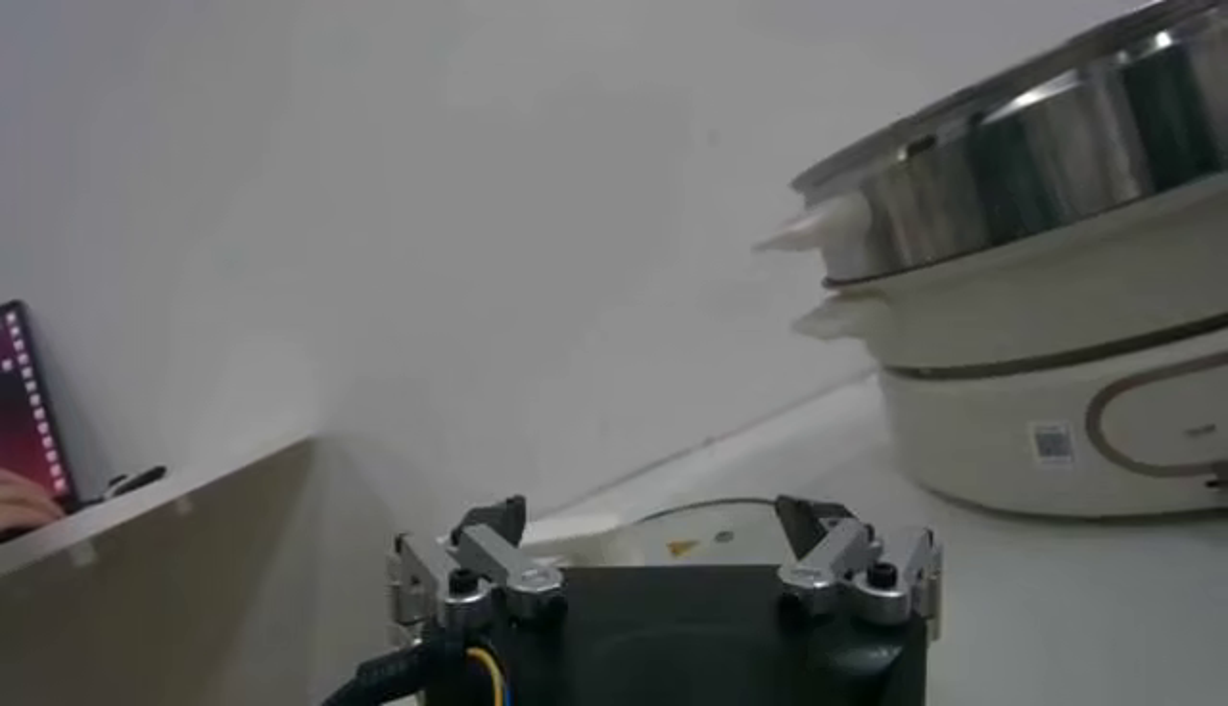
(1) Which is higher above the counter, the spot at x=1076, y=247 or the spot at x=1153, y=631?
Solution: spot at x=1076, y=247
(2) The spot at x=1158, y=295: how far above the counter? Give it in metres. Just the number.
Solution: 0.115
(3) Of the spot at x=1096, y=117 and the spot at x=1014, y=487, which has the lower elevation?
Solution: spot at x=1014, y=487
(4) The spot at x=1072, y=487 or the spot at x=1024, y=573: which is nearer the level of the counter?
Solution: spot at x=1024, y=573
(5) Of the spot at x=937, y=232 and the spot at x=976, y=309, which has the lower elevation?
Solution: spot at x=976, y=309
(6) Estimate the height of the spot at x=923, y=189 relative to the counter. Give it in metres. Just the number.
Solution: 0.190
